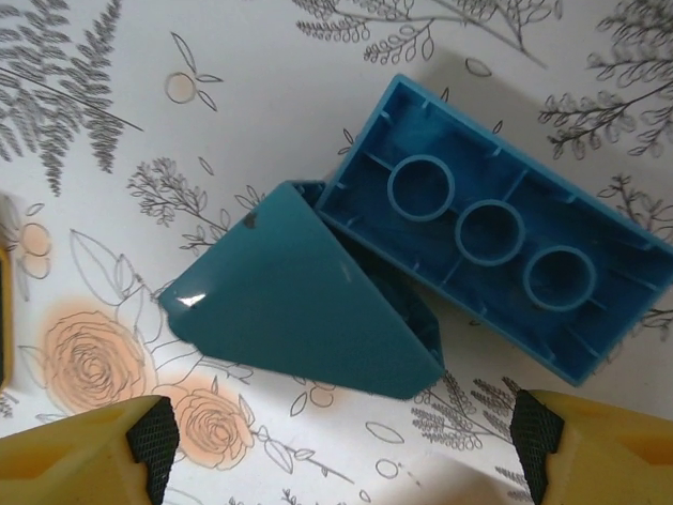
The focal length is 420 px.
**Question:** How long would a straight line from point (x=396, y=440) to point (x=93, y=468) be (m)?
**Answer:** Approximately 0.078 m.

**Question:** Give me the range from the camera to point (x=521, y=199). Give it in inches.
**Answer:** Approximately 3.4 in.

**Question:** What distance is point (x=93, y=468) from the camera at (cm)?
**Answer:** Approximately 6.4 cm.

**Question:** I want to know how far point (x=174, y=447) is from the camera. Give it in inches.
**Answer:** Approximately 3.7 in.

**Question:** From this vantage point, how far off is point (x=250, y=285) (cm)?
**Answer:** Approximately 8.2 cm.

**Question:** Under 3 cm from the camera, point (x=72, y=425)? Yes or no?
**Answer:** No.

